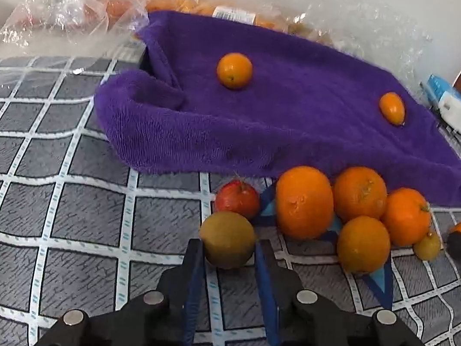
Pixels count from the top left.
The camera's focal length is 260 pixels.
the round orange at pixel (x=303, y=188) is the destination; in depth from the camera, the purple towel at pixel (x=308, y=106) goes closer
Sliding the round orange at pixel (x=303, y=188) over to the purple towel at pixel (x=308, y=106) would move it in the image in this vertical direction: up.
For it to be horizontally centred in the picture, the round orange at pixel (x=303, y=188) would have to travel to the left.
